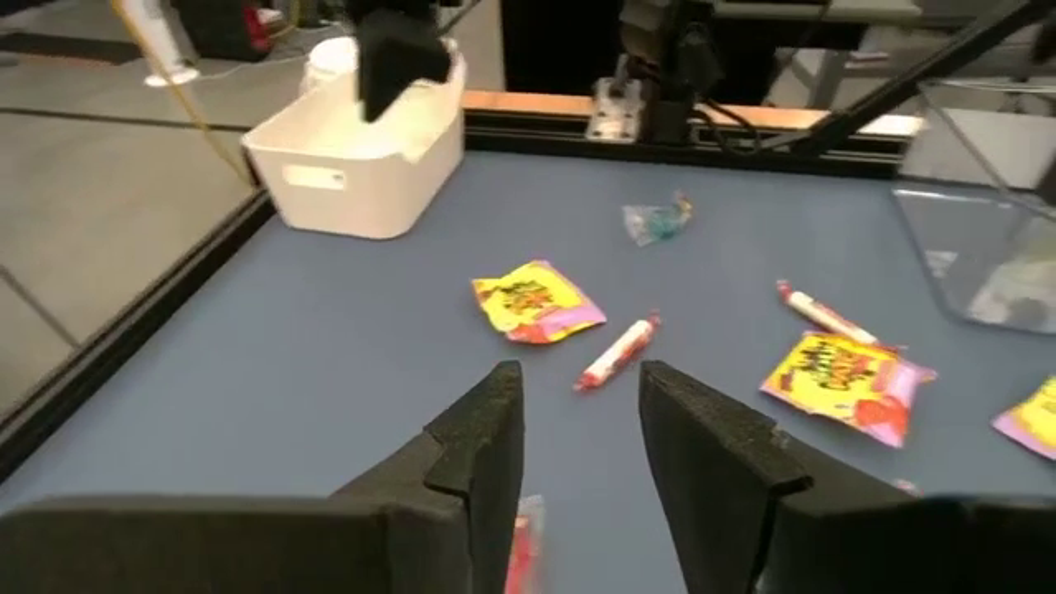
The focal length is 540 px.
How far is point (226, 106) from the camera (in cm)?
295.3
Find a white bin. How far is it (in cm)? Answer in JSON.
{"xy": [353, 174], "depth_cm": 42.4}
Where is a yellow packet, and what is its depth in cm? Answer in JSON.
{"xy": [537, 306], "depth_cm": 38.1}
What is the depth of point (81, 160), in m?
2.488
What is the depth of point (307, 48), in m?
3.705
